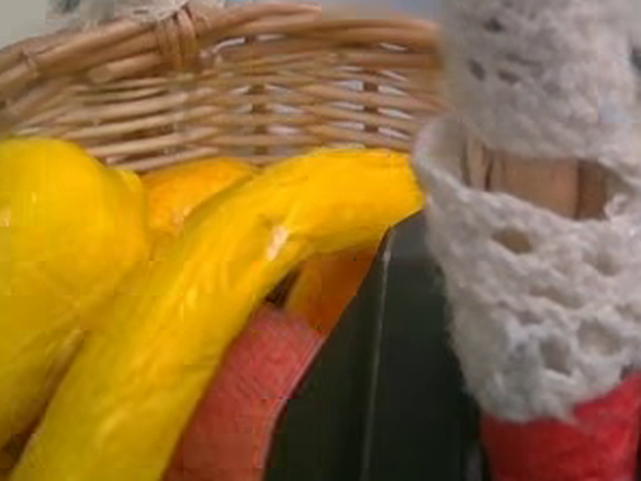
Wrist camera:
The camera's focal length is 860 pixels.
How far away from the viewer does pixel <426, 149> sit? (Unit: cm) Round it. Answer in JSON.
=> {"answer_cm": 6}
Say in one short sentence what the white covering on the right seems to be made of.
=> It seems to be made of knitted or crocheted yarn.
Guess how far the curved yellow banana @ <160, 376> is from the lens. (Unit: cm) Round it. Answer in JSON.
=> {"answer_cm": 14}
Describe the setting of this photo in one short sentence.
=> Colourful fruit-like objects sit close together in front of a woven basket rim.
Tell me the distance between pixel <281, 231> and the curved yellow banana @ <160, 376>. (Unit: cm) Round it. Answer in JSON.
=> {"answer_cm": 3}
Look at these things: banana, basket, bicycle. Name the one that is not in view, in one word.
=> Bicycle
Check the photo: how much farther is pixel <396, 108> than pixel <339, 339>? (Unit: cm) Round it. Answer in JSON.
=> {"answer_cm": 19}
